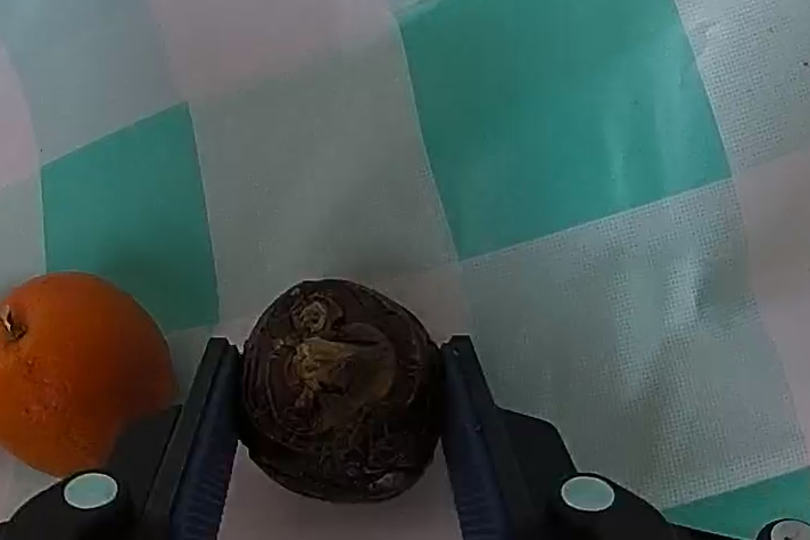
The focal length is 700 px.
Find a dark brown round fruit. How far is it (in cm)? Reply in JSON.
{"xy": [342, 370], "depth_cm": 10.7}
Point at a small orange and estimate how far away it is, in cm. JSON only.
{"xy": [71, 360], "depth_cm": 12.3}
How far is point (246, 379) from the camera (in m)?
0.113
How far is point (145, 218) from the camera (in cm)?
17.2
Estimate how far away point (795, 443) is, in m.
0.096
